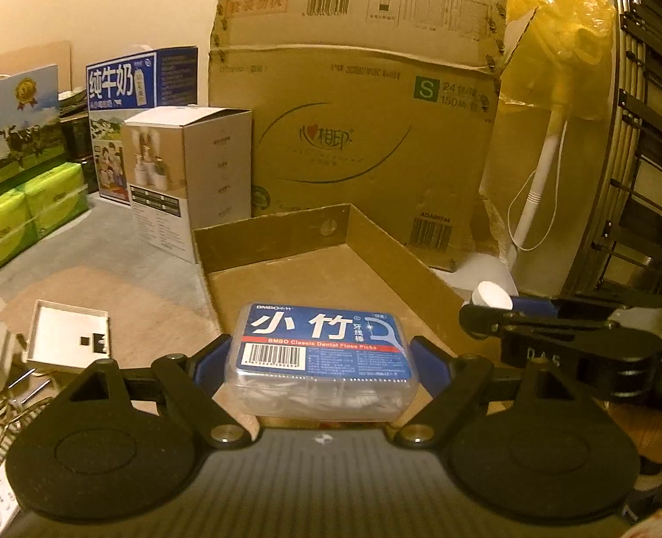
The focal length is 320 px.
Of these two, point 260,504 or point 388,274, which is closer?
point 260,504

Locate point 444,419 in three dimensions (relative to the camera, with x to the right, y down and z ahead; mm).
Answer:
(26, 34, 64)

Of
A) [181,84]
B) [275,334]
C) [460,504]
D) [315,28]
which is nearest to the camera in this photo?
[460,504]

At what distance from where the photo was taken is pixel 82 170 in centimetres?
49.3

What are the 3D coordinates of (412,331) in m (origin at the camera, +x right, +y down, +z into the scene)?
(0.088, 0.067, 0.337)

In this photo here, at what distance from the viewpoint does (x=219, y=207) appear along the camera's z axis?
404 millimetres

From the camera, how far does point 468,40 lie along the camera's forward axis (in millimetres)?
276

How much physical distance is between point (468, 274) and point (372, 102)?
271 mm

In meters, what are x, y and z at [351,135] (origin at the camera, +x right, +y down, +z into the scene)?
(0.026, -0.165, 0.379)

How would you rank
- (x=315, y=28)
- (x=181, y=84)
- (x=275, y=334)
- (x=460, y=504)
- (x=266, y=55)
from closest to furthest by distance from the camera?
(x=460, y=504), (x=275, y=334), (x=315, y=28), (x=266, y=55), (x=181, y=84)

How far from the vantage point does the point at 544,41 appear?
45.5cm

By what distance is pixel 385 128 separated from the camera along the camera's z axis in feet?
1.184

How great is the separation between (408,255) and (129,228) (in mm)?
420

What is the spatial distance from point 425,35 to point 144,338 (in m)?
0.448

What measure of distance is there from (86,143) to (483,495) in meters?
0.744

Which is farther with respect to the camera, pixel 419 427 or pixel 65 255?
pixel 65 255

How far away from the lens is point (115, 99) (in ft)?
1.294

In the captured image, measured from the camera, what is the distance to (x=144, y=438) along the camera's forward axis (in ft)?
0.170

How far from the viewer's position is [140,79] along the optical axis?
36.3 cm

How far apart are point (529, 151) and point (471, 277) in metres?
0.572

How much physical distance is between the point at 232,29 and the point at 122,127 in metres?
0.202

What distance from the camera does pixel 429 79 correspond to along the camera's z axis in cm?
31.3

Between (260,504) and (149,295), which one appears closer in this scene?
(260,504)
